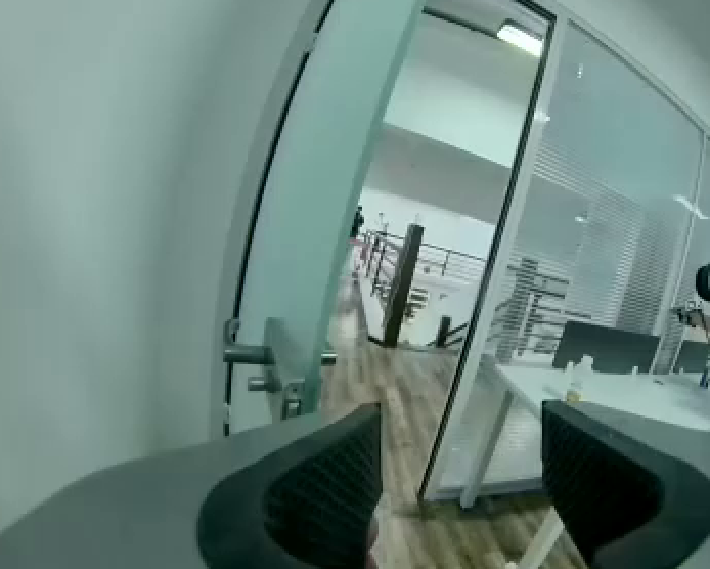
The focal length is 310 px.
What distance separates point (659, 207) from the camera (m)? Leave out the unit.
1.028
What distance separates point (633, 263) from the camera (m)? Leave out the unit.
1.086
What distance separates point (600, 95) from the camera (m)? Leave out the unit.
0.933
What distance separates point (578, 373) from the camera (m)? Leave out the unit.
0.839
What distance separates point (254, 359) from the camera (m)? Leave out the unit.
0.361
